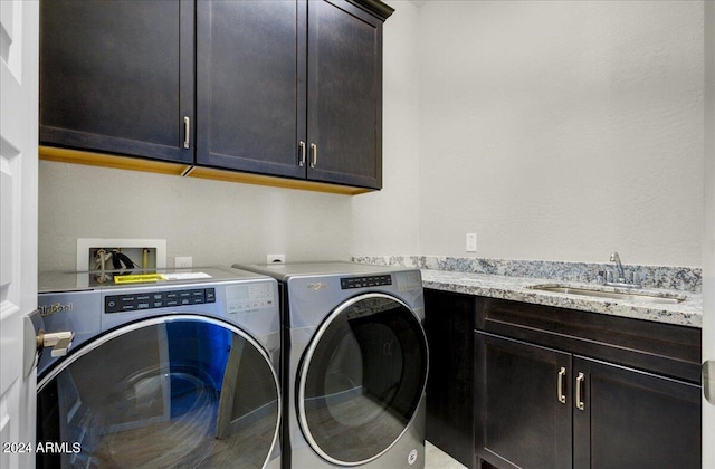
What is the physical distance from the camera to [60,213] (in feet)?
4.77

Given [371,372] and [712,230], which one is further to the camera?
[371,372]

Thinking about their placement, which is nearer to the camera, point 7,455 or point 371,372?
point 7,455

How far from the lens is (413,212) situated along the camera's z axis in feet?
8.81

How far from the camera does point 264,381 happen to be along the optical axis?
1.19 metres

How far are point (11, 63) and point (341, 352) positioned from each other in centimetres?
119

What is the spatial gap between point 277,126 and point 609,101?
1644 millimetres

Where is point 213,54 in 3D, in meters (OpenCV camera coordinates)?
(-0.57, -0.72, 1.44)

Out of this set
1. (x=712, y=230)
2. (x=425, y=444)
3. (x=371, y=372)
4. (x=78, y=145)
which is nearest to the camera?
(x=712, y=230)

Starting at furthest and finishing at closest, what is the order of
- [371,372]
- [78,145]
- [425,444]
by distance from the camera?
[425,444], [371,372], [78,145]

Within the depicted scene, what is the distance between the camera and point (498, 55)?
7.47 feet

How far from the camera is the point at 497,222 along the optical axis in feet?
7.36

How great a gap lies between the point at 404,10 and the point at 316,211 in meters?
1.69

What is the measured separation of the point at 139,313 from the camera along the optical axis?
3.20 feet

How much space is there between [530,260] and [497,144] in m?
0.75

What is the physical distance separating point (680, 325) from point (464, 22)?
7.24 ft

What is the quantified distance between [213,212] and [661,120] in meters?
2.17

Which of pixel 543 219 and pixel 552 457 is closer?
pixel 552 457

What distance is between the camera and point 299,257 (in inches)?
83.1

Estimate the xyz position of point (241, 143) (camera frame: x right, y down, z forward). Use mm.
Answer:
(-489, -385, 1520)

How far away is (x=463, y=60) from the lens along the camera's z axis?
2461mm

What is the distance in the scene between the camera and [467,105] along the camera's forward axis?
95.3 inches

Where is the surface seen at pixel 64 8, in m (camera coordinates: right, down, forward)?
(-0.95, -0.73, 1.16)
